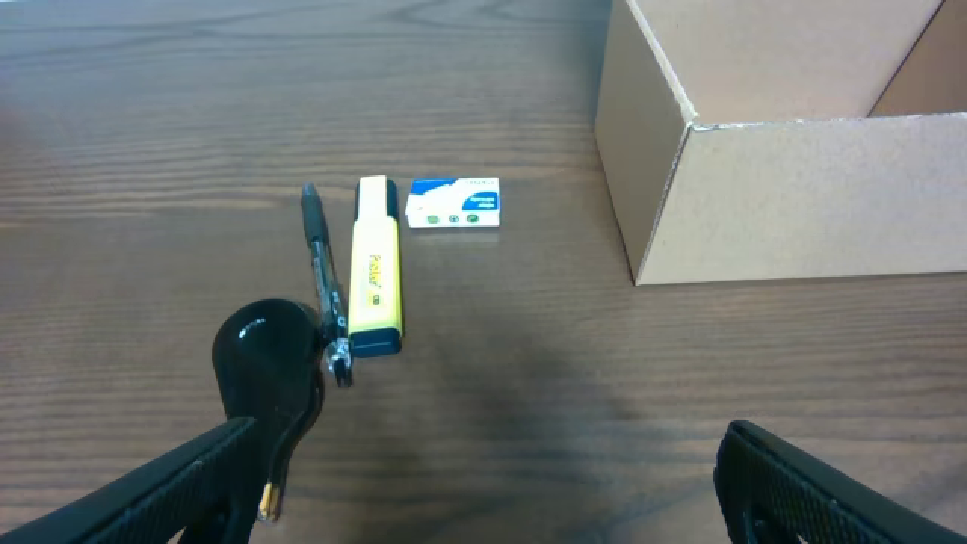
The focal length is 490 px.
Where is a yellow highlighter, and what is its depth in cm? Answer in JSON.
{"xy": [373, 272], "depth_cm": 24.9}
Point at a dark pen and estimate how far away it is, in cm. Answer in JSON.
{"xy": [337, 357], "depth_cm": 22.5}
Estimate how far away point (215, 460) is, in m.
0.079
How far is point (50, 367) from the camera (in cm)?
23.8
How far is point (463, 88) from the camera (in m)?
0.378
